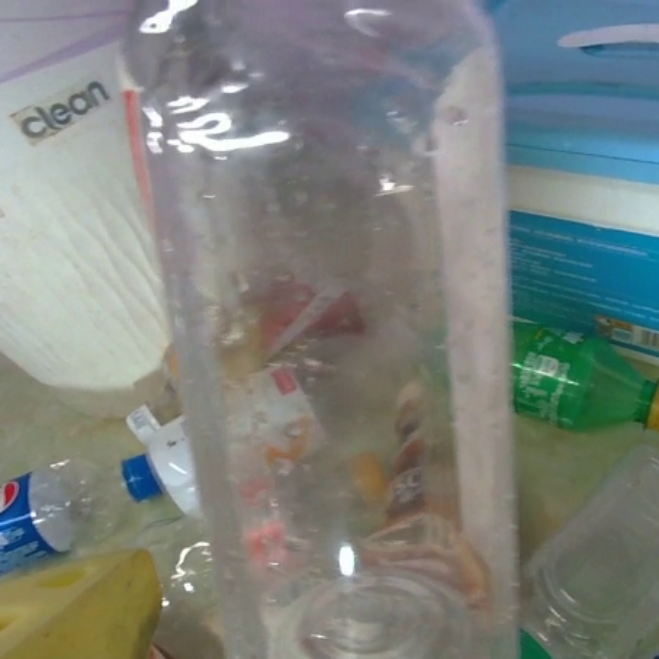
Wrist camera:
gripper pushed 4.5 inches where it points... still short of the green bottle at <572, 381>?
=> Yes.
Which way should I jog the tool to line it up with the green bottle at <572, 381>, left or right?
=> Right.
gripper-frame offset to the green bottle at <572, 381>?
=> Right: 3.6 inches, down: 3.3 inches, forward: 8.9 inches.
